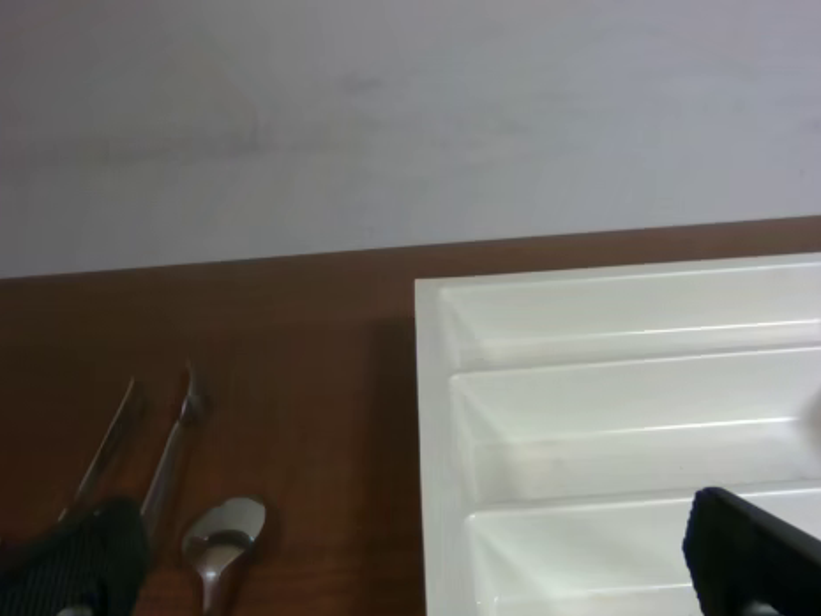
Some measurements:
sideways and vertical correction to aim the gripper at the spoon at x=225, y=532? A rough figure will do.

Correction is 104 mm to the left and 164 mm down.

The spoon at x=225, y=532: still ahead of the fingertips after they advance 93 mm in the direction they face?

Yes

